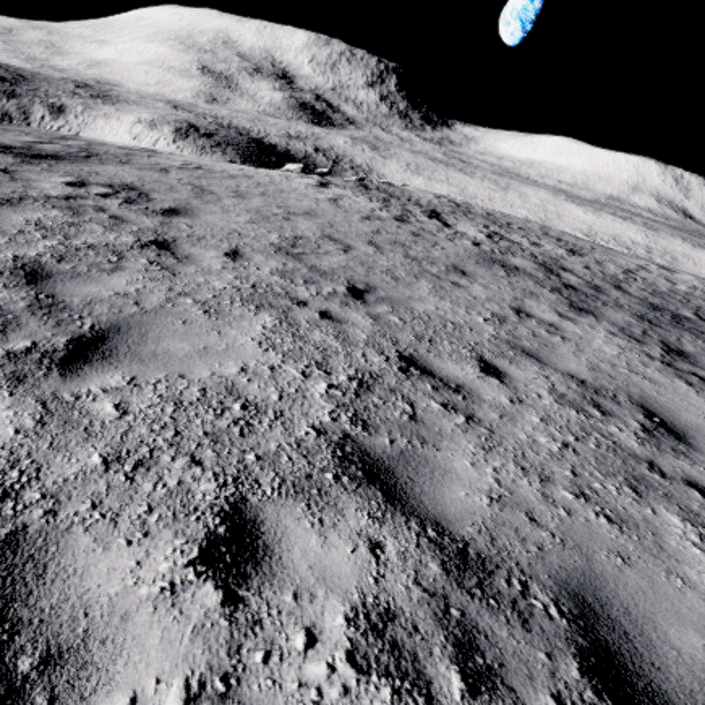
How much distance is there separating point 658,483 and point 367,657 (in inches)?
133

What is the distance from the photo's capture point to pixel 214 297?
591 centimetres

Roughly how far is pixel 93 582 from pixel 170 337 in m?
2.75

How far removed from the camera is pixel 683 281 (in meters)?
19.4

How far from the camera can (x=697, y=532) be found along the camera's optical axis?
3.82 m

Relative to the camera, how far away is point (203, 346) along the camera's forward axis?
4.65m

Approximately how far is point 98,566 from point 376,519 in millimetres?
1472

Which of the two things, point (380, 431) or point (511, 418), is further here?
point (511, 418)

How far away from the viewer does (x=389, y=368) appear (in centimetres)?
520

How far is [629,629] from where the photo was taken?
271cm

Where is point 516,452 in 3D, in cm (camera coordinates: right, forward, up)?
(133, 423, -83)

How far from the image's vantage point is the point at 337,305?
6.75 meters

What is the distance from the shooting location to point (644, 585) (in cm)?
308

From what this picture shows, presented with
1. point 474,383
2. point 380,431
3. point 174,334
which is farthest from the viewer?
point 474,383

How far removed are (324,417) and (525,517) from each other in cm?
158

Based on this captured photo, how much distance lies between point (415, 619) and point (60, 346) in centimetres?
334

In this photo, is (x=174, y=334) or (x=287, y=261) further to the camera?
(x=287, y=261)

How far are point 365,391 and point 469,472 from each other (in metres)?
1.21

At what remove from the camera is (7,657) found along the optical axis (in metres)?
1.83

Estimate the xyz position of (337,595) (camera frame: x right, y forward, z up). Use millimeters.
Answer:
(-70, 2431, -1158)

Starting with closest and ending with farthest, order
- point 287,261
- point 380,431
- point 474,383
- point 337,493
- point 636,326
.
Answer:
point 337,493 → point 380,431 → point 474,383 → point 287,261 → point 636,326

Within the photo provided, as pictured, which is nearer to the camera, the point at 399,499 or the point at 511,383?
the point at 399,499

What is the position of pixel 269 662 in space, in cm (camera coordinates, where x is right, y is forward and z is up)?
(-33, 205, -125)
